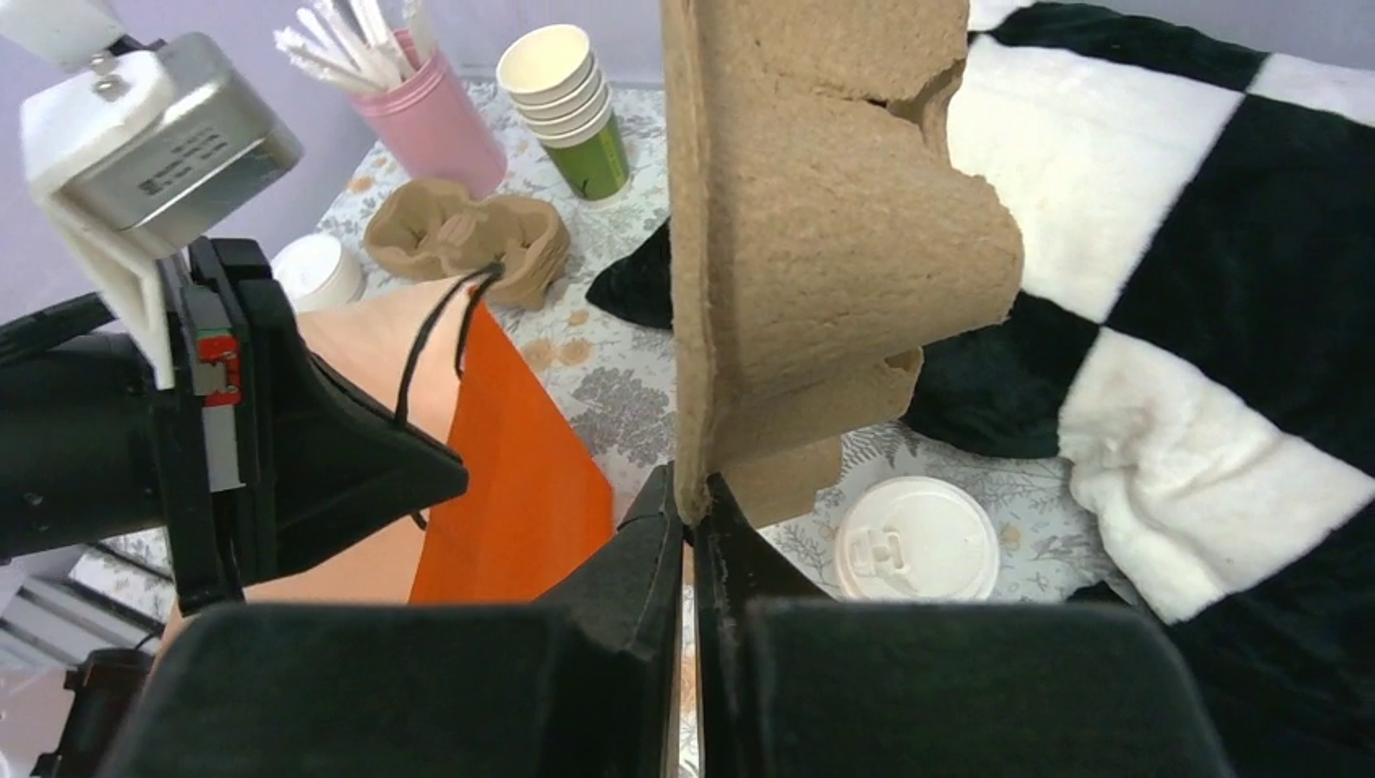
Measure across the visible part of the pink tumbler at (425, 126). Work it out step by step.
Actual size ≈ 9.8 cm
Edges: (393, 153), (466, 94)
Apparent size = √((466 - 393)² + (153 - 94)²) = 94 px
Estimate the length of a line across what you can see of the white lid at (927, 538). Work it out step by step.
Actual size ≈ 8.5 cm
Edges: (837, 536), (996, 540)
Apparent size = √((996 - 837)² + (540 - 536)²) = 159 px
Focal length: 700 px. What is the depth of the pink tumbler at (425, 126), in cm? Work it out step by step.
Distance = focal length × actual size / apparent size = 700 × 9.8 / 94 = 73.0 cm
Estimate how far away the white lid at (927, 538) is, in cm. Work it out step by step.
Distance = focal length × actual size / apparent size = 700 × 8.5 / 159 = 37.4 cm
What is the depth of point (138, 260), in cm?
15.5
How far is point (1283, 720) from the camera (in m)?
0.36
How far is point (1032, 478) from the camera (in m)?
0.51
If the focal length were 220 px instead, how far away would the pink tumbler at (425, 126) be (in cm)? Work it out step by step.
Distance = focal length × actual size / apparent size = 220 × 9.8 / 94 = 22.9 cm
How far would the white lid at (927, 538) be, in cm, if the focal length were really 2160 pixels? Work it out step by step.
Distance = focal length × actual size / apparent size = 2160 × 8.5 / 159 = 115.5 cm
